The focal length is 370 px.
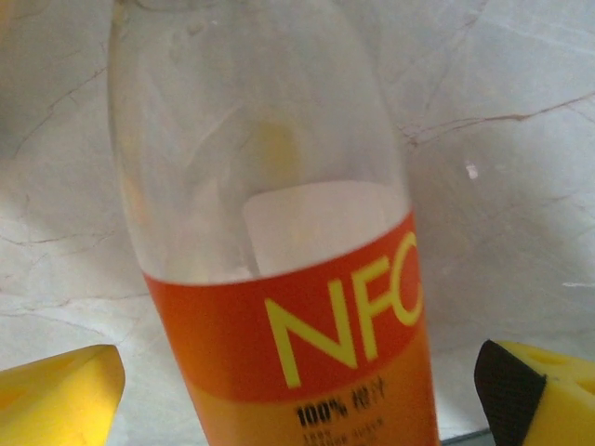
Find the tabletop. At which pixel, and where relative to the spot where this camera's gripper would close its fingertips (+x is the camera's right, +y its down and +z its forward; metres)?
(522, 186), offset (0.063, -0.046, 0.009)

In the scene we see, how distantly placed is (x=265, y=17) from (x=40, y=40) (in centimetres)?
6.0

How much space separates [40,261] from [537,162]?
15.7cm

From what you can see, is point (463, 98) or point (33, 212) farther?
point (33, 212)

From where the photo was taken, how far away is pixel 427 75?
0.09m

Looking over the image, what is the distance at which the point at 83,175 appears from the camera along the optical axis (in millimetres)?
109

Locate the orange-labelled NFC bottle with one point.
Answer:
(279, 316)

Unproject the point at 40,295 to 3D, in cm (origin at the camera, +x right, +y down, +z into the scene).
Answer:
(-9.0, 2.5, 12.9)

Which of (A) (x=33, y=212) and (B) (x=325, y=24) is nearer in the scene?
(B) (x=325, y=24)

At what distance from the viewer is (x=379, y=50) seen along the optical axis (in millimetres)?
90

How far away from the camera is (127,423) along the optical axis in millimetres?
153

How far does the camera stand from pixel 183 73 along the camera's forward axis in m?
0.09

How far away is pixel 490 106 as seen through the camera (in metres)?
0.09

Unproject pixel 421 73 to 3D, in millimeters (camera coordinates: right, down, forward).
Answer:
(32, -38, 92)

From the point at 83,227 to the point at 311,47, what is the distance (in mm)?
89

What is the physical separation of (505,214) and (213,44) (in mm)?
93

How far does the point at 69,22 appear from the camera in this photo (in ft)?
0.30

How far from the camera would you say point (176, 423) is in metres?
0.15

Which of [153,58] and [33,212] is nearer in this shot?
[153,58]
